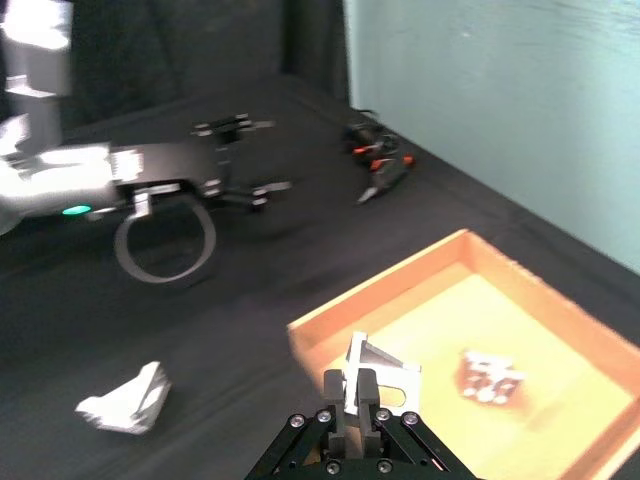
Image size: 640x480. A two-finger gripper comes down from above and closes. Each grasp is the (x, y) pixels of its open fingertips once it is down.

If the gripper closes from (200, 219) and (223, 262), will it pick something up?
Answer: Yes

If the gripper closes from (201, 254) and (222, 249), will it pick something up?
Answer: Yes

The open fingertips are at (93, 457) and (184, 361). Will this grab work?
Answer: Yes

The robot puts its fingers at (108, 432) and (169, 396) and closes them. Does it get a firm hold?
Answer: No

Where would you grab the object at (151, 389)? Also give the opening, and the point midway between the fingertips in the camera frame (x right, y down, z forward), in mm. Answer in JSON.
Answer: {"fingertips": [[132, 457], [138, 374]], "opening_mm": 65, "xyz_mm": [-140, 131, 298]}

